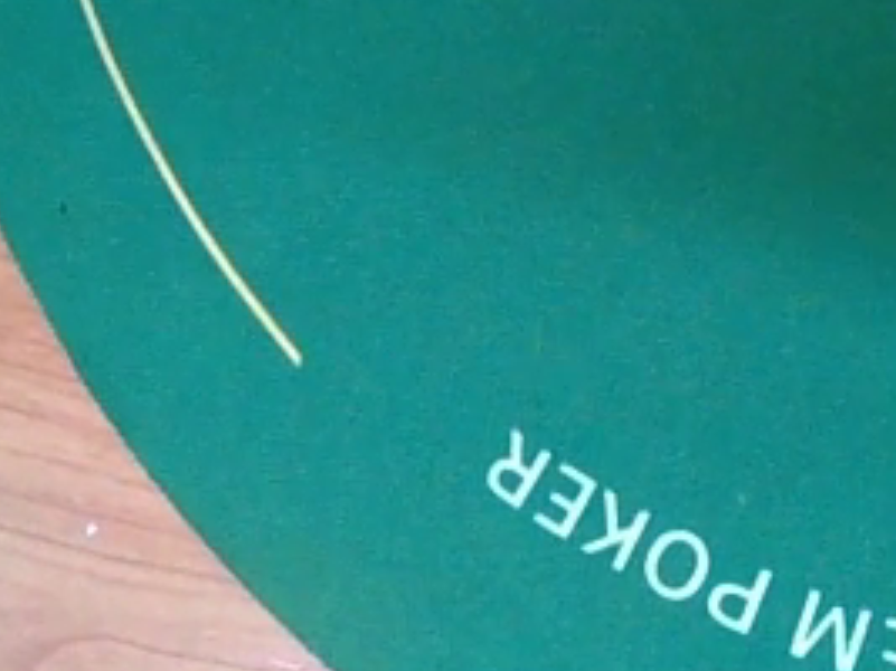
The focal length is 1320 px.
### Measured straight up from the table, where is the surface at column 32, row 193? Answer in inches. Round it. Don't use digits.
Zero inches

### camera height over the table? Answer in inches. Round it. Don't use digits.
Eight inches

